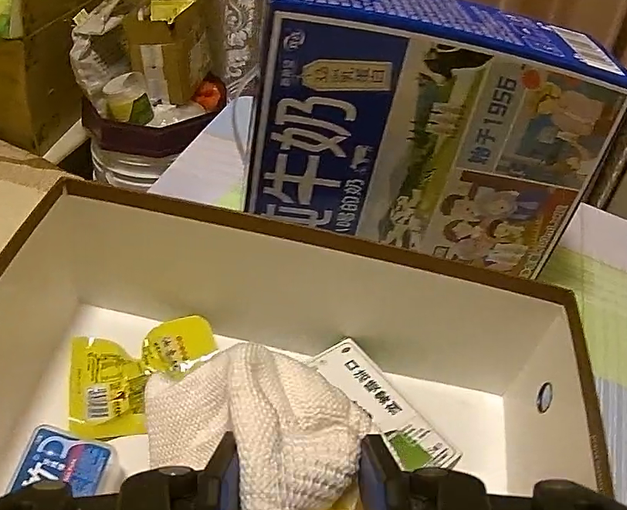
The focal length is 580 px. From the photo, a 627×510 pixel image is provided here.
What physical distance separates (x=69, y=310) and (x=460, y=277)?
280 mm

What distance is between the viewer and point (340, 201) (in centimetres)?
45.4

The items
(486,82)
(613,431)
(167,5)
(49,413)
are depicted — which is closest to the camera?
(49,413)

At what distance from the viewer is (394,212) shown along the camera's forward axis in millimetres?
464

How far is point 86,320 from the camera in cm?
41.3

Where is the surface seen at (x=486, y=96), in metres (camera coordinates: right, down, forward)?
(0.123, -0.115, 0.391)

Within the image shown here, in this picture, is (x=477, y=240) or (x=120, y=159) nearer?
(x=477, y=240)

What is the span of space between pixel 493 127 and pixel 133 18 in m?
0.856

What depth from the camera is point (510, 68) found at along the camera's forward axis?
37.6 cm

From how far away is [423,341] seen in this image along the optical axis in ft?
1.300

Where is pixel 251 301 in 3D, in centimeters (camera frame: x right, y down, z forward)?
(-4.3, 3.2, 39.3)

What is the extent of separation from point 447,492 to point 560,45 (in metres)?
0.401

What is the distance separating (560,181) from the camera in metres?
0.445

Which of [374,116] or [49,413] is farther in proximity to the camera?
[374,116]

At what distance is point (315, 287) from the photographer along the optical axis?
37.8 centimetres

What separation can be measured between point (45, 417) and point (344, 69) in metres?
0.309

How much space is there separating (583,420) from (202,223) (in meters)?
0.257

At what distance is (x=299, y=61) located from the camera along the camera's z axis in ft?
1.217

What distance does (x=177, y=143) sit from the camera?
3.657 feet

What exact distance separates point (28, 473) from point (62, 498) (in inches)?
9.51

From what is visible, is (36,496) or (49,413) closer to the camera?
(36,496)

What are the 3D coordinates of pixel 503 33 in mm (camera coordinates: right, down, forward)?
(136, -162, 380)

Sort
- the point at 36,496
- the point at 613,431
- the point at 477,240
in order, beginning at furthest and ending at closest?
the point at 477,240 > the point at 613,431 > the point at 36,496
